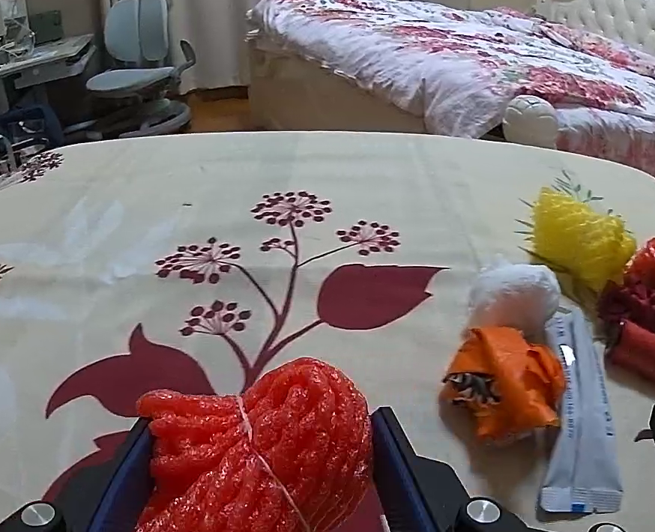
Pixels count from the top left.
In camera coordinates, the point at (7, 192) has a depth of 378 mm.
Relative to the camera, the point at (321, 186) sits at a depth of 368 mm.
From the look of it, the point at (269, 107) is 2063 mm from the camera.
